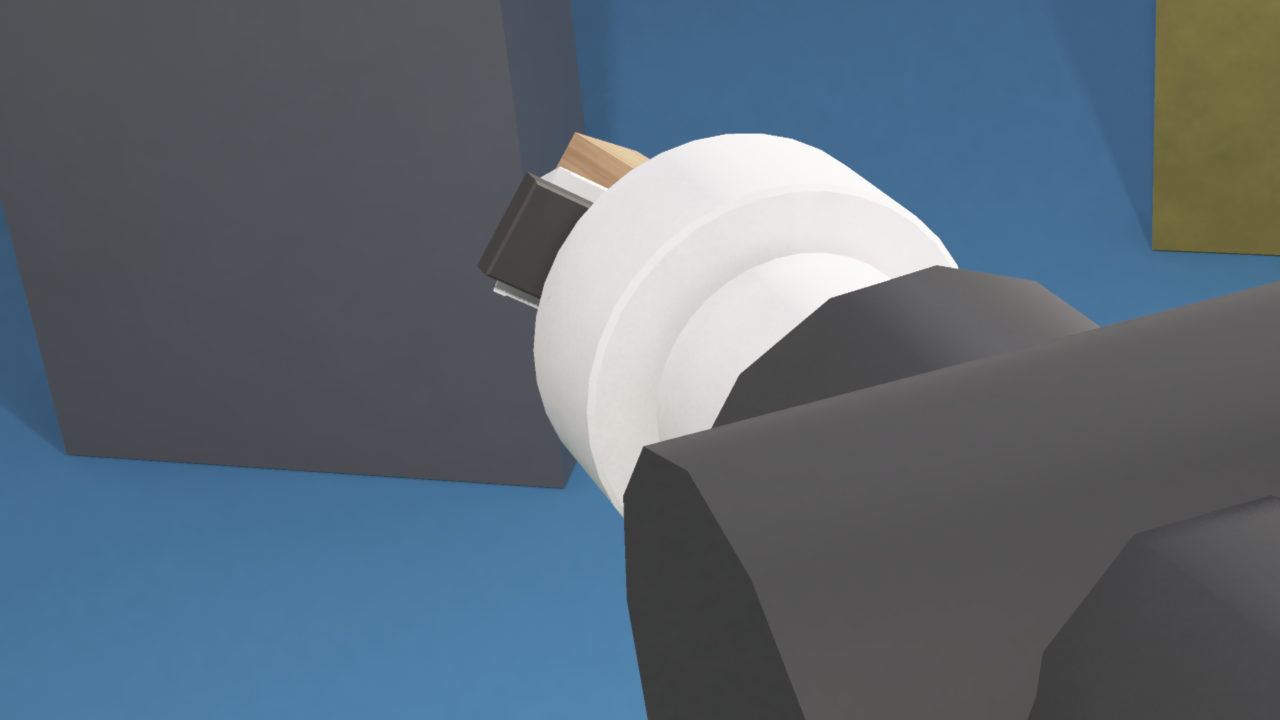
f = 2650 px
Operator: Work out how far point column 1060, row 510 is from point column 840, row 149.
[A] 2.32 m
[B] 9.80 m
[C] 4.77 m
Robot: A
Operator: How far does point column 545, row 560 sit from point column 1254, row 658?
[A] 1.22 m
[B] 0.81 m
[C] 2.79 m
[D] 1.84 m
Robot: D
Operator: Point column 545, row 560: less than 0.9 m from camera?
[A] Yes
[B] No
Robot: B
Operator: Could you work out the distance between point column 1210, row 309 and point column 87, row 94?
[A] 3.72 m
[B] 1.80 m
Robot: B
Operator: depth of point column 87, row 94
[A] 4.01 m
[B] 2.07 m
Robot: B
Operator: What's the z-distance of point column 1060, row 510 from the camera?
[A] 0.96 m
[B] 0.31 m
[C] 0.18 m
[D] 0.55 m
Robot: B
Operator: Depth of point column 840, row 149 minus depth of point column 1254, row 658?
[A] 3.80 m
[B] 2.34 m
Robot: B
